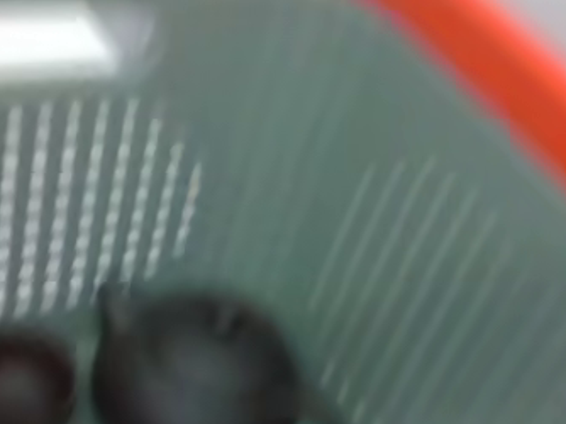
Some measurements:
1. From where this photo was taken, how far away is the spot at pixel x=288, y=384? In centimetres, please. Just the number.
39.7
2. How distant is the spot at pixel x=288, y=384 from the spot at pixel x=41, y=348? In centimetres, please. Just the number.
9.7
3. What's the distance to the spot at pixel x=248, y=195 from the camera position? In centimetres, please. Just the number.
41.9
4. What's the z-distance of the spot at pixel x=277, y=43 from the camera? In centimetres, please. Just the number.
37.2
5. How far from the camera would you say the spot at pixel x=41, y=348 is? In centimetres, please. Just the number.
40.1
6. camera to the spot at pixel x=368, y=172 distance pls
In centimetres, please. Just the number.
38.3
7. I'd like the distance from the camera to the spot at pixel x=302, y=99. In centimetres, please. Just the number.
38.9
8. Need depth of the spot at pixel x=399, y=360 from the camera. In centimetres, please. Just the number.
38.7
